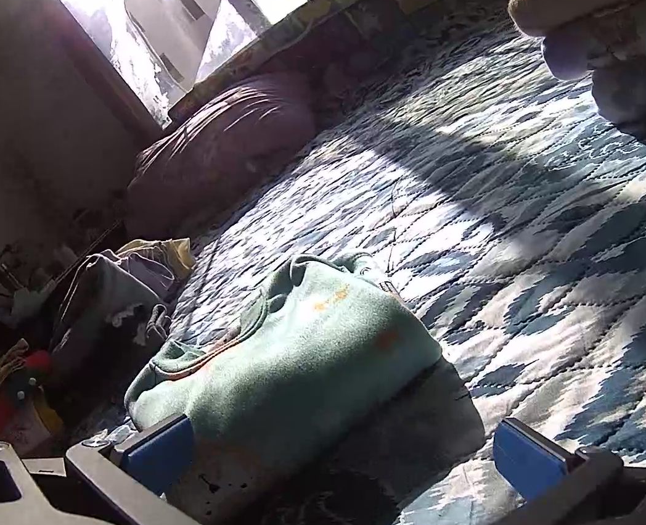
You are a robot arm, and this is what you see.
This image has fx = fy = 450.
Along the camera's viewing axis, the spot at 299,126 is 53.2 in out.
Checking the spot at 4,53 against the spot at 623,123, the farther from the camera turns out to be the spot at 4,53.
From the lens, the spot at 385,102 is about 45.8 in away.
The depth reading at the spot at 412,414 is 9.2 in.
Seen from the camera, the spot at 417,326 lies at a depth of 9.4 in.
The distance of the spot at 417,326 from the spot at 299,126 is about 47.5 in.
